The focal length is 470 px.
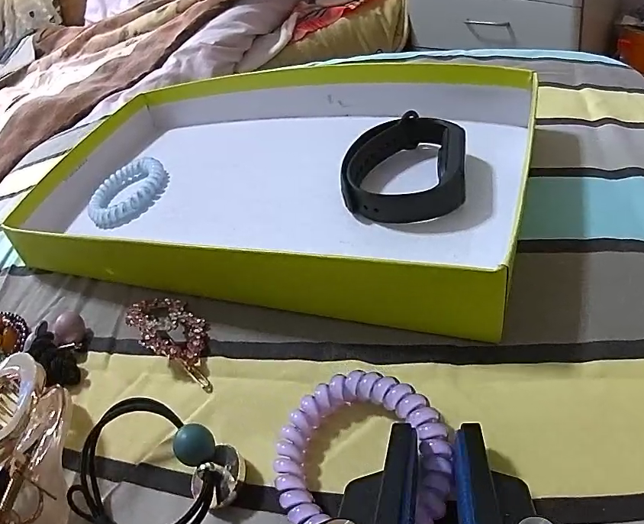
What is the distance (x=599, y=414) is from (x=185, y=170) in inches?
9.70

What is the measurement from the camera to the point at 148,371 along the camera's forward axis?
170 millimetres

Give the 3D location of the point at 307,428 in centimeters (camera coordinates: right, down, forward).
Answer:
(-0.5, 4.8, 13.3)

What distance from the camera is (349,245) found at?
187mm

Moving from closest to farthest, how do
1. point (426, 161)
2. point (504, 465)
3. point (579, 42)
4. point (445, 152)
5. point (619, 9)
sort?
point (504, 465) < point (445, 152) < point (426, 161) < point (579, 42) < point (619, 9)

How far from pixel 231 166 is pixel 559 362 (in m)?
0.199

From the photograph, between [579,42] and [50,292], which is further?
[579,42]

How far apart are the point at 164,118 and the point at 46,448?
0.260 m

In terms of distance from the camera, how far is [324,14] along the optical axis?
2.940 feet

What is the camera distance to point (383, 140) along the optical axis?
0.703 feet

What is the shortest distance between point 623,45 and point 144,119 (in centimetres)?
100.9

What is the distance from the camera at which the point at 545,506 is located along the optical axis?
99 mm

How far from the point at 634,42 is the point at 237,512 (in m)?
1.144

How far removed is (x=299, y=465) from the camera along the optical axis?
12.5 cm

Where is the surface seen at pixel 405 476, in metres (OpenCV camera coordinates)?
(0.016, 0.044, 0.089)

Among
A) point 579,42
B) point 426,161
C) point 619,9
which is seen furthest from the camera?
point 619,9

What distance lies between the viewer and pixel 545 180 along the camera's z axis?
193 millimetres

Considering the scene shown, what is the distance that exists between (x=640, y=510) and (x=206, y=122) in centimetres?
32.6

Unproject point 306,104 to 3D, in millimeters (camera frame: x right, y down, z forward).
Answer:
(-13, -96, 279)

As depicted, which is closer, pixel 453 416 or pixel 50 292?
pixel 453 416

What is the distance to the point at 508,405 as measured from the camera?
0.405ft

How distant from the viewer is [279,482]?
121 mm

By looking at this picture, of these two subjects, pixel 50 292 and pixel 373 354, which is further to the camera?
pixel 50 292
